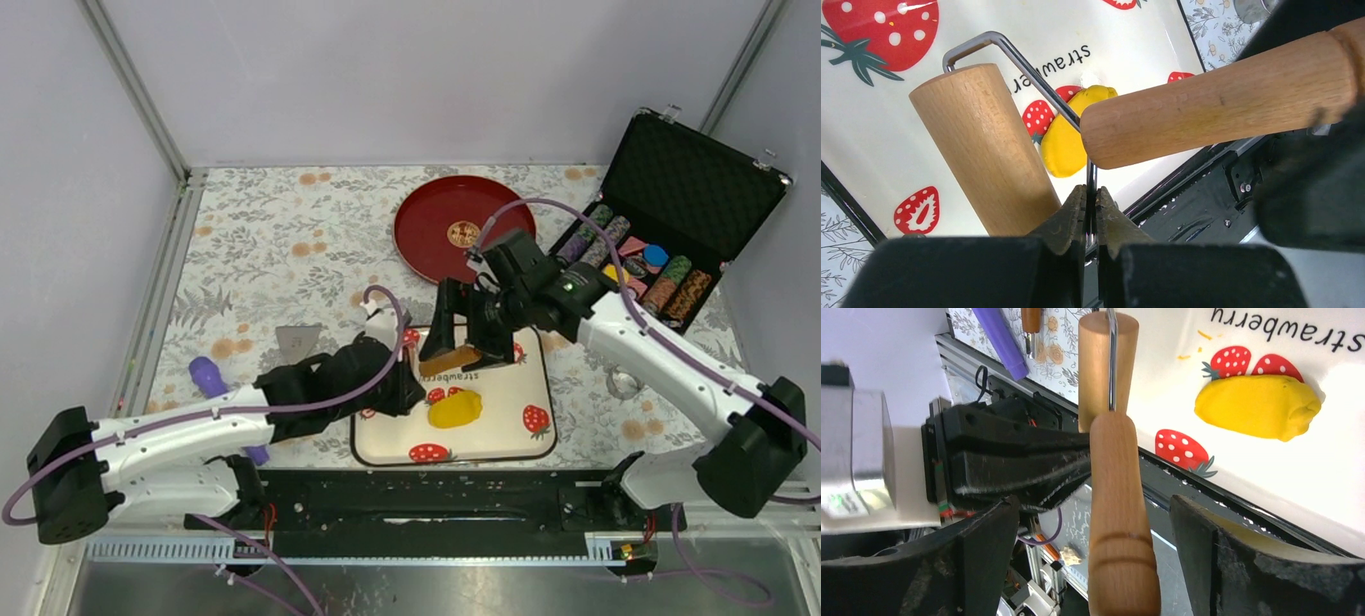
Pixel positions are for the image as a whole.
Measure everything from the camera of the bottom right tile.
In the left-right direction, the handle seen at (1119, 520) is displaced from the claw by 11 millimeters to the right.
